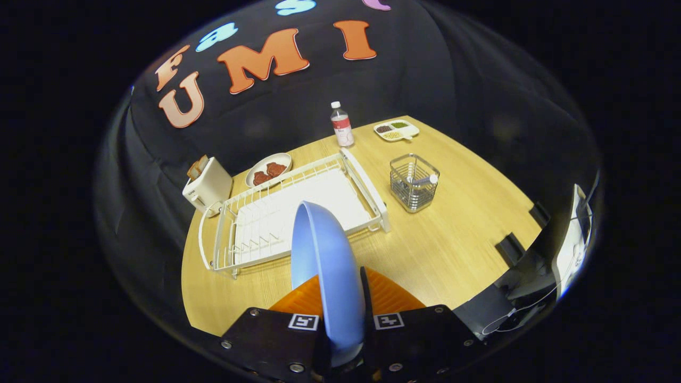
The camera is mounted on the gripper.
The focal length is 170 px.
the depth at pixel (366, 75), in meters? Round it.
Answer:
about 0.57 m
Estimate how far from the lens the wooden table at (452, 223) is. Report lengths in meters. Round it.
Answer:
about 0.30 m
Compared with the dish rack at (287, 213), is pixel (411, 273) closer to the camera? Reply YES or NO.
Answer:
YES
